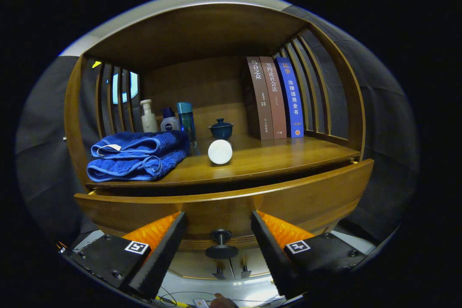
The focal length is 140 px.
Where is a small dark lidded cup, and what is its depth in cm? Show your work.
Pixel: (220, 129)
Edges: (212, 124), (231, 136)
Span in pixels = √((231 − 212)² + (136 − 124)²) = 22 px
Real span ≈ 6.3 cm
Distance = focal length × real span / span in pixels = 140 × 6.3 / 22 = 40.1 cm
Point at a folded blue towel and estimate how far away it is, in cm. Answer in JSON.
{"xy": [135, 156], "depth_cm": 18.3}
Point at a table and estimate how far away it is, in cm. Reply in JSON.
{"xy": [285, 158], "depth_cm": 19.6}
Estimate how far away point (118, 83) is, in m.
0.281
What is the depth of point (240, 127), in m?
0.491
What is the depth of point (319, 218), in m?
0.137
